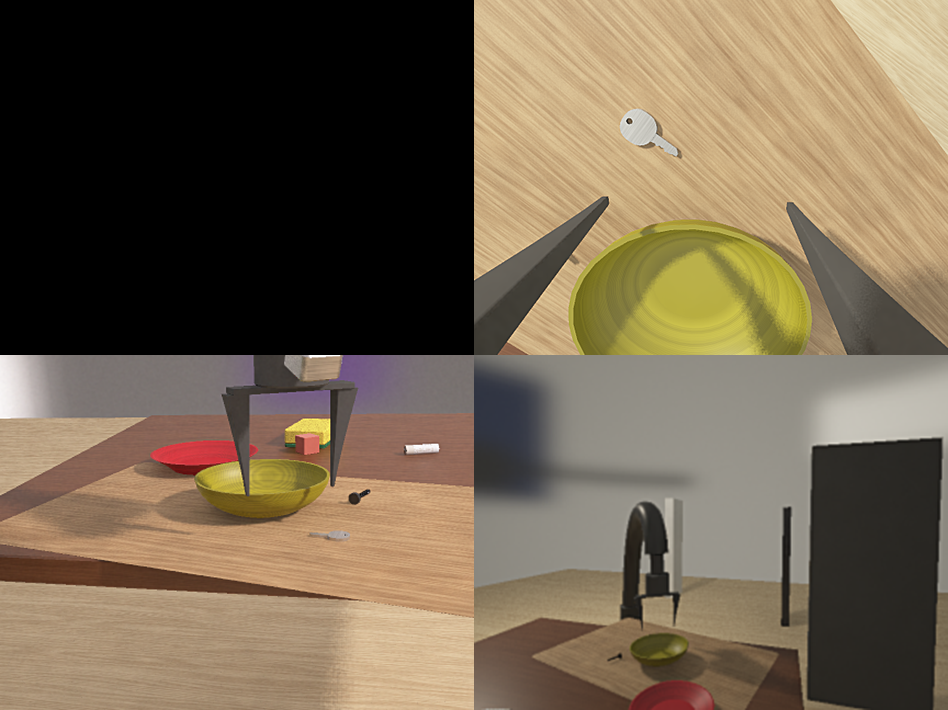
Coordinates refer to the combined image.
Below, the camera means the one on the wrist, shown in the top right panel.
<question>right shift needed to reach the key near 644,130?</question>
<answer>no</answer>
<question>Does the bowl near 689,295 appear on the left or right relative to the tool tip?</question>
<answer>left</answer>
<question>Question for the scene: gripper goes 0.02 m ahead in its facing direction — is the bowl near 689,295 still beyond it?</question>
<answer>yes</answer>
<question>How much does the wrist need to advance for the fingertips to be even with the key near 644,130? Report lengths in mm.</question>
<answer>about 43 mm</answer>
